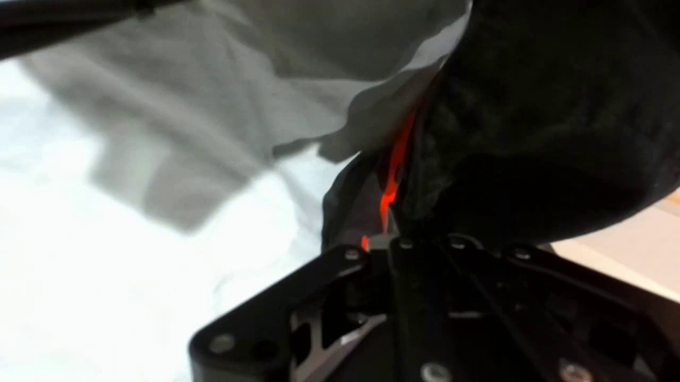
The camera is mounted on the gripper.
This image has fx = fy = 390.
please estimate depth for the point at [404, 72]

Approx. 286 millimeters.

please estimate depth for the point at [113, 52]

Approx. 208 millimeters.

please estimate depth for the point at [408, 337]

Approx. 78 millimeters.

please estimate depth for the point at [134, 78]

Approx. 216 millimeters.

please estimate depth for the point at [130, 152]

Approx. 230 millimeters.

